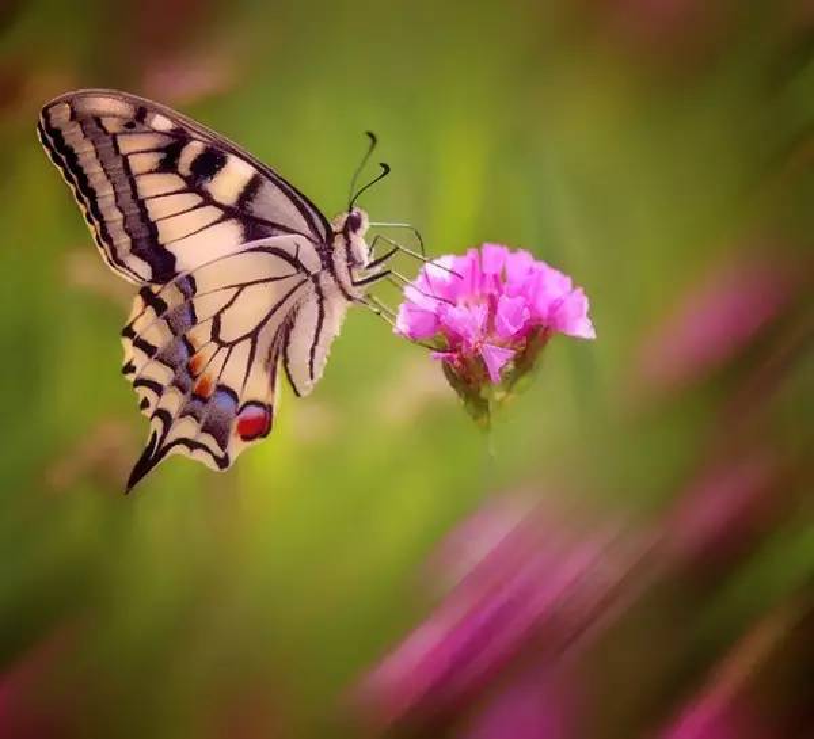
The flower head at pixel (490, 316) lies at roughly 0.198 m from the camera.
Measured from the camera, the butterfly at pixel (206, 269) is 0.202 m away.
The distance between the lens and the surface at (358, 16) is 0.210 m.
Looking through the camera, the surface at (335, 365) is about 0.209 m away.
